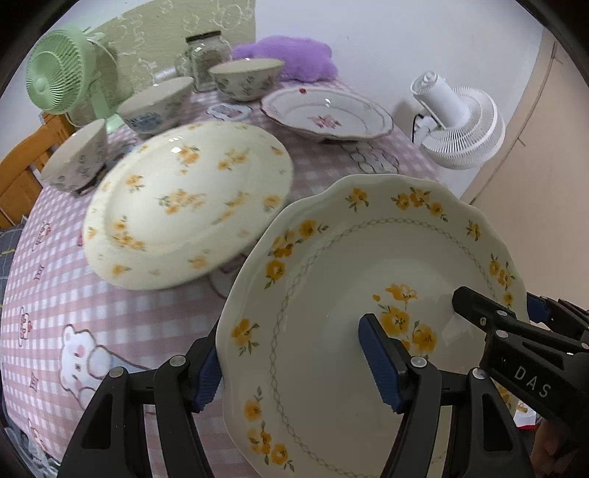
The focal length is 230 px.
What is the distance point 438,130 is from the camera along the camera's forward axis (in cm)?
45.6

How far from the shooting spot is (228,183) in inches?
7.67

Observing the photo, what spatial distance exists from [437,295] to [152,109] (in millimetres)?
355

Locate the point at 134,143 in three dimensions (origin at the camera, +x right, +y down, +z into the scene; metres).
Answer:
(-0.256, -0.180, 0.256)

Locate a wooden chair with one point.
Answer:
(18, 173)

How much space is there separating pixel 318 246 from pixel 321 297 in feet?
0.09

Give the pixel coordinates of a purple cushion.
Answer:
[295,59]

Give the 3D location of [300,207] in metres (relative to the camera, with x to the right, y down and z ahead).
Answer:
(0.002, -0.025, 0.111)

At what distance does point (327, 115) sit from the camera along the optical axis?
0.28 meters

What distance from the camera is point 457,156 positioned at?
1.361 feet

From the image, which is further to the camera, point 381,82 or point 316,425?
point 381,82

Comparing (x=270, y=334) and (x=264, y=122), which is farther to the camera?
(x=264, y=122)

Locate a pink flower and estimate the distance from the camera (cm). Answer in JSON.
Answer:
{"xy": [325, 122], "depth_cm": 27.0}

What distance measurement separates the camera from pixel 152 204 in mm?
184

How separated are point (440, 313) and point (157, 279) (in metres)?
0.18

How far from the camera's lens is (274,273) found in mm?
106

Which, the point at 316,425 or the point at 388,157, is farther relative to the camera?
the point at 388,157

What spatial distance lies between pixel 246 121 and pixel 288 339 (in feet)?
0.96

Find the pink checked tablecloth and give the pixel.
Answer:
(55, 287)

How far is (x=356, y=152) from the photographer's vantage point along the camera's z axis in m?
0.24

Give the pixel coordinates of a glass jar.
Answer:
(206, 59)

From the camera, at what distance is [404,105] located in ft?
1.80

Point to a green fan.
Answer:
(63, 77)
